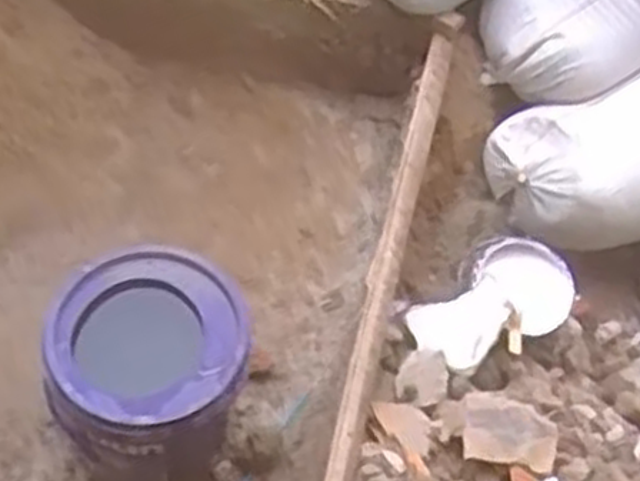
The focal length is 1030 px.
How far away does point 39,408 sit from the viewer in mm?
1712

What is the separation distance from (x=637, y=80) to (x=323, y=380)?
752 millimetres

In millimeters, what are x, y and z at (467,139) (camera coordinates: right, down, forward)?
(275, -189, 1911)

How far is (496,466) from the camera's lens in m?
1.455

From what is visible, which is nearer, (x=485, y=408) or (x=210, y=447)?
(x=485, y=408)

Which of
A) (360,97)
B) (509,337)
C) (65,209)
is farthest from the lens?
(360,97)

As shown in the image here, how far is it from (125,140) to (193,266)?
1.662 ft

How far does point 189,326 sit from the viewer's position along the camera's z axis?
4.889ft

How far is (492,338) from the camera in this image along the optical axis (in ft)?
5.558

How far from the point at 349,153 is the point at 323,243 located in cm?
18.9

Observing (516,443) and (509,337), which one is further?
(509,337)

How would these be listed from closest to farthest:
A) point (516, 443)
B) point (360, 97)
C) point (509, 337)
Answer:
point (516, 443) < point (509, 337) < point (360, 97)

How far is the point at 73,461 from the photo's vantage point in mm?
1695

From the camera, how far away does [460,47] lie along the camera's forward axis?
1880mm

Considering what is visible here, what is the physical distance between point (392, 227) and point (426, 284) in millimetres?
300

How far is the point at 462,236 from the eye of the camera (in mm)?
1954

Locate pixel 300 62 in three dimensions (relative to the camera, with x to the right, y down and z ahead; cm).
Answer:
(-3.8, -35.0, 199.7)

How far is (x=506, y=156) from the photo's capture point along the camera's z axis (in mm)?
1808

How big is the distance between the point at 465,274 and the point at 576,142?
301 mm

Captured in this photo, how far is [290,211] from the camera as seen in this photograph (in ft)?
6.429

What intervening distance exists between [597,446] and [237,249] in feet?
2.321

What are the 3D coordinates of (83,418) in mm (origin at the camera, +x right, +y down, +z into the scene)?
(-332, 250, 1451)
